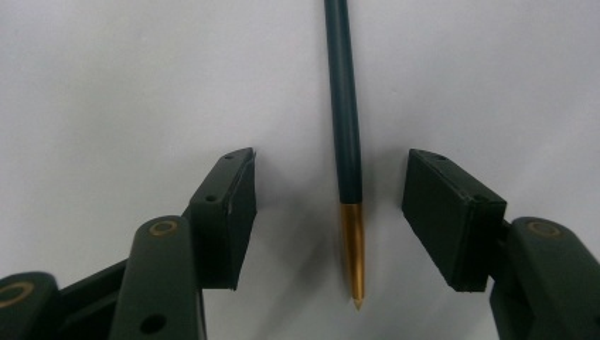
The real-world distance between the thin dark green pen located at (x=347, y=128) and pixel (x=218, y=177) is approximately 4.4 cm.
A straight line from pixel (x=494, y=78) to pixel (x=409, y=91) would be 2.8 cm long.
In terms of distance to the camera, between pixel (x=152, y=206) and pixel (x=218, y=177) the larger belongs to pixel (x=152, y=206).
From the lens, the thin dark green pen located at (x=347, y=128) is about 9.9 cm away.
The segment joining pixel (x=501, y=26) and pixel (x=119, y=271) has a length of 12.6 cm.
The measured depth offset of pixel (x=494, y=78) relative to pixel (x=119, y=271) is 3.6 cm.
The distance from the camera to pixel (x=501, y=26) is 9.7 cm.
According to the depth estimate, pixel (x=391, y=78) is 10.1 cm from the camera.
